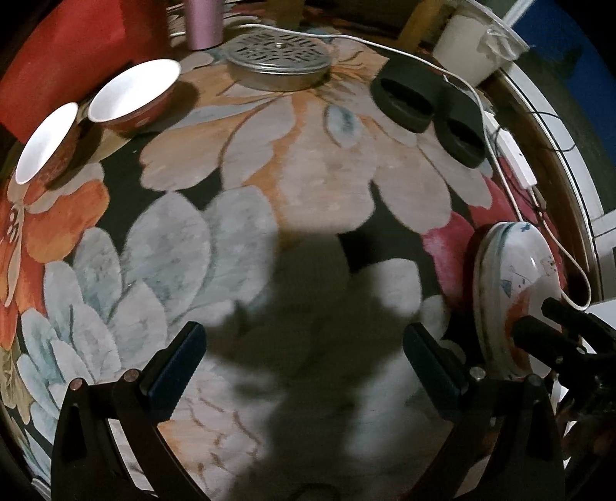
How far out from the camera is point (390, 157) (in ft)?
0.778

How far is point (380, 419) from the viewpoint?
164mm

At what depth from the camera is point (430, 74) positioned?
9.34 inches

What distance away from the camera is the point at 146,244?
163 millimetres

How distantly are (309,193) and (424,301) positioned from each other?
145 millimetres

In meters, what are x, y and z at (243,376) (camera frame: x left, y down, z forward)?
(0.047, 0.089, 0.155)

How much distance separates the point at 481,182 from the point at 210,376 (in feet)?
1.354

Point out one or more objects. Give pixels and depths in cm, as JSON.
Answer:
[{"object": "floral rug", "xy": [308, 173], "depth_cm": 20.9}]

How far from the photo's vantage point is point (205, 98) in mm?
211

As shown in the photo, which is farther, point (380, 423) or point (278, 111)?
point (278, 111)

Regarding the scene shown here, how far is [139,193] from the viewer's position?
17.1 centimetres

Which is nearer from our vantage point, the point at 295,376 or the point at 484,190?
the point at 295,376

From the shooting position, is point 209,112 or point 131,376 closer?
point 131,376

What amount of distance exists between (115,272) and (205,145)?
0.142 metres

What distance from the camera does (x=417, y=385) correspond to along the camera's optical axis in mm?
179

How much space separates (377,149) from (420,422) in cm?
28.9

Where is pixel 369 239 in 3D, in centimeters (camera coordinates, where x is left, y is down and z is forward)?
(-5.5, -1.5, 20.4)

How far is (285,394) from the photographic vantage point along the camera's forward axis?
6.22 inches
